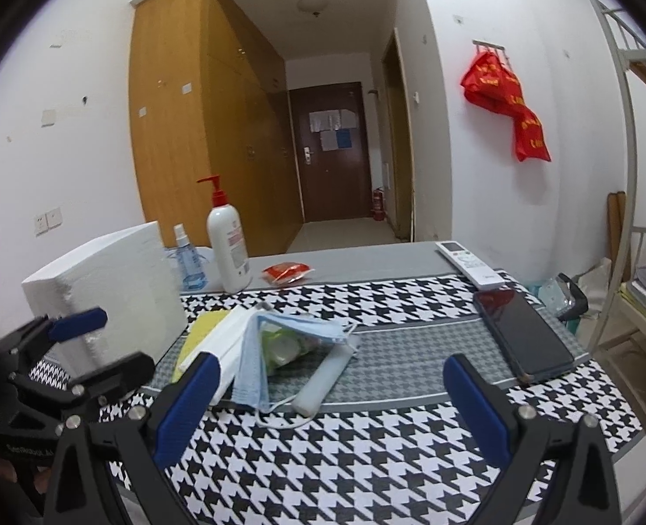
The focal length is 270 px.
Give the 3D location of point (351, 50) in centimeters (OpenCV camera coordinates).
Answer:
(37.9, -303.6, 293.3)

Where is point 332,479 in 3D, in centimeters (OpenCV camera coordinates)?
(0.5, 15.1, 14.3)

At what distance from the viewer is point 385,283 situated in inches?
16.06

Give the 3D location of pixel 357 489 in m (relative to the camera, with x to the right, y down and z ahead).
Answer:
(0.022, 0.153, 0.133)

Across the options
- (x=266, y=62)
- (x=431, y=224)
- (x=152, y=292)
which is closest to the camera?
(x=152, y=292)

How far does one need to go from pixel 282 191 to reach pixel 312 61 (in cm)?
217.3

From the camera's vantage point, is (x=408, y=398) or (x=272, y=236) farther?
(x=272, y=236)

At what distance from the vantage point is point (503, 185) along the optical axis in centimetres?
112.9

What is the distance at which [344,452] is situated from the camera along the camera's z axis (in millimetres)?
164

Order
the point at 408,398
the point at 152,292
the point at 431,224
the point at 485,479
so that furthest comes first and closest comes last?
1. the point at 431,224
2. the point at 152,292
3. the point at 408,398
4. the point at 485,479

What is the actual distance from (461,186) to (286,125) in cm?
278.0

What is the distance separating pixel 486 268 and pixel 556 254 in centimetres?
148.0

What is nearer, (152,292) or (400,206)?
(152,292)

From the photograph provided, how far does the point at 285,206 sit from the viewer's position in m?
3.044

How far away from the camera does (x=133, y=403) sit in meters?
0.213

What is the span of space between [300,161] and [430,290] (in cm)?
369.2

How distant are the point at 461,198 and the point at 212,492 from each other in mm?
1408

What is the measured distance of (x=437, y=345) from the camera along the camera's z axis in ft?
0.851

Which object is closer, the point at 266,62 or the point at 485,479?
the point at 485,479

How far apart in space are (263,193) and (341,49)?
2.601 meters

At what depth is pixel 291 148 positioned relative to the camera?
3518mm

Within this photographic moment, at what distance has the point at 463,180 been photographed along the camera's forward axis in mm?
1158

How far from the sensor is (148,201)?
1454 millimetres
